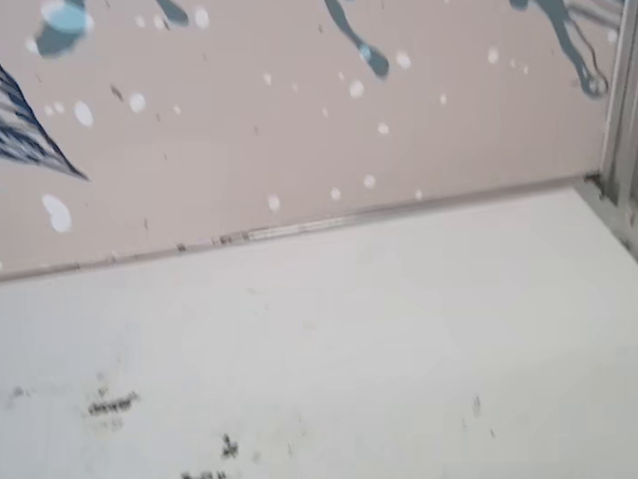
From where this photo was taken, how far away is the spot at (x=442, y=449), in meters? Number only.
0.285
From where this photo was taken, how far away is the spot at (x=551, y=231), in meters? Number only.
0.425
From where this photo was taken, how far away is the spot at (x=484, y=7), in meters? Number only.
0.451
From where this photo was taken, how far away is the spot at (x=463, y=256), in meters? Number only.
0.415
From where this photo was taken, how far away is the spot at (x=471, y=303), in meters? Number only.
0.374
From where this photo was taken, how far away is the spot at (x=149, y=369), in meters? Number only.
0.367
